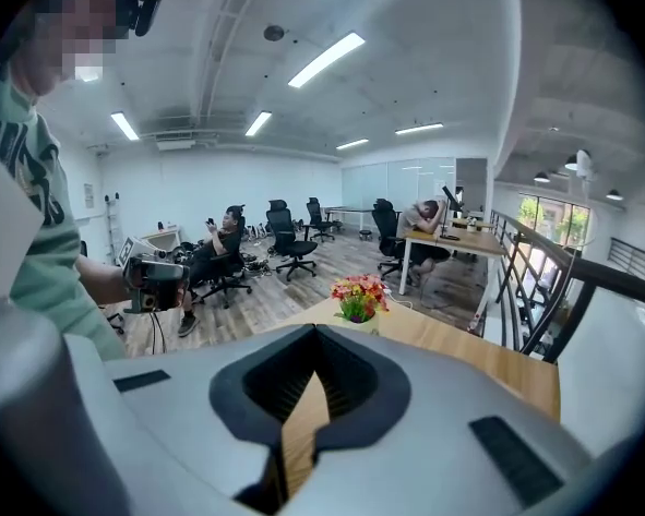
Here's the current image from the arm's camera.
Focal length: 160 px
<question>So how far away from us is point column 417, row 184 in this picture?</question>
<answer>4.28 m.</answer>
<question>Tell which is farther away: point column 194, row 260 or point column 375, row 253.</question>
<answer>Point column 375, row 253.</answer>
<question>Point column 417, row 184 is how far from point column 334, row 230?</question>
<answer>3.05 m.</answer>
